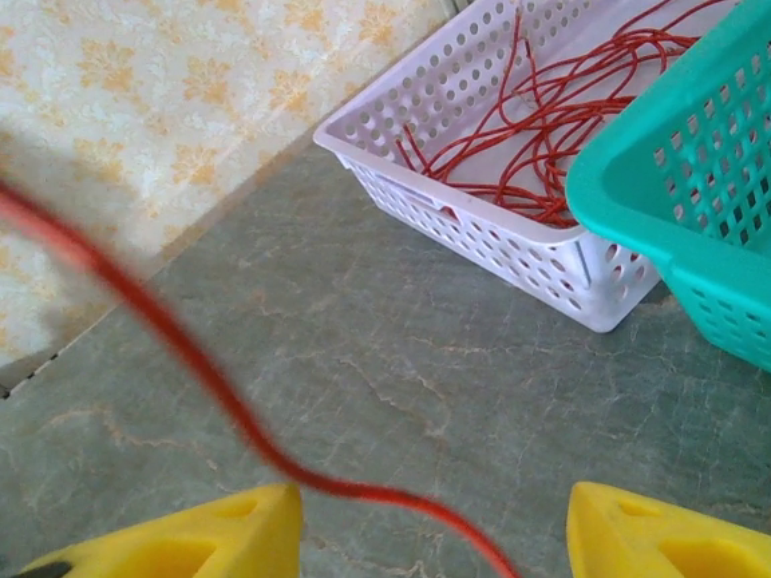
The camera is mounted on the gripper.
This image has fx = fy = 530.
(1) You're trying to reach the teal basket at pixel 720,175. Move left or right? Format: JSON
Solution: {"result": "right"}
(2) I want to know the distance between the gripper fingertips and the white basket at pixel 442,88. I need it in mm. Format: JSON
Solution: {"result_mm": 387}
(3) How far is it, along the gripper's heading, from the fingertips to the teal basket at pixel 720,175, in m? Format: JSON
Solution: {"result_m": 0.160}
